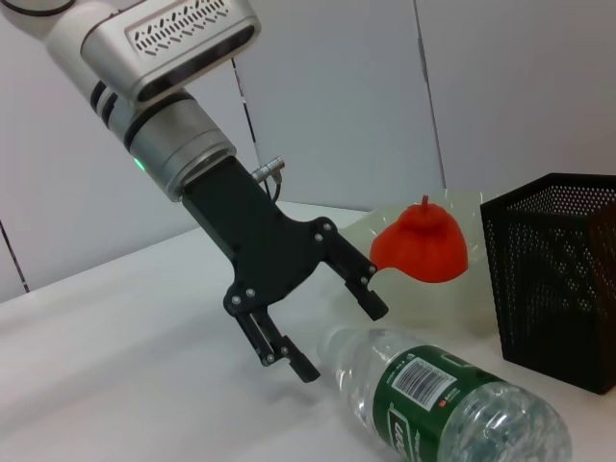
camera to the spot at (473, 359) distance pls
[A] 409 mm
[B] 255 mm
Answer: [A]
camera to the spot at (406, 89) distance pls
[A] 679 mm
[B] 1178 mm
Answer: [A]
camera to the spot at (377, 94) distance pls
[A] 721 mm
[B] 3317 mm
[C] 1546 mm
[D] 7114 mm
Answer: [A]
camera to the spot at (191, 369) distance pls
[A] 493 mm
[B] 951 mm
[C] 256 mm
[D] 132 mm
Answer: [A]
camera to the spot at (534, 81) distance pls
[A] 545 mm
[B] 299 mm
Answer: [A]
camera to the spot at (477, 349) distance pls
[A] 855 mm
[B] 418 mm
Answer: [B]
